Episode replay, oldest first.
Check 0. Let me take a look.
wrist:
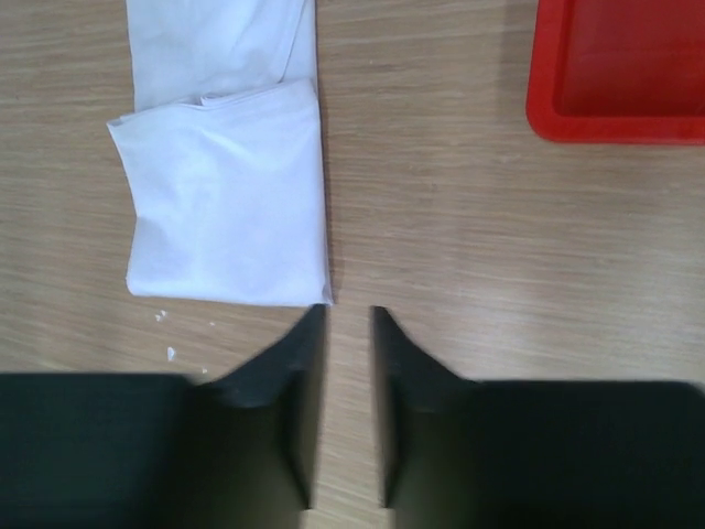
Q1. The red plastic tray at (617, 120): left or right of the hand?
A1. right

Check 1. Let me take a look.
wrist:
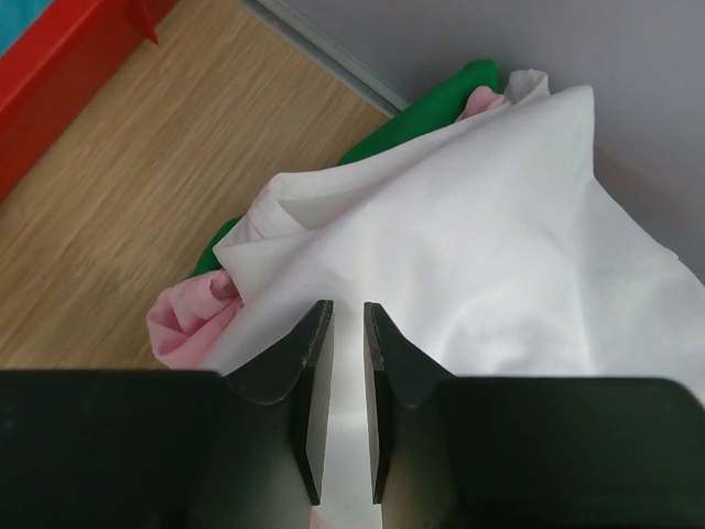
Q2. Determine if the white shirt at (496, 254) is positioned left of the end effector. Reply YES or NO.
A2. NO

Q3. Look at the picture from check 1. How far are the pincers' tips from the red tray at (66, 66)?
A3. 0.173 meters

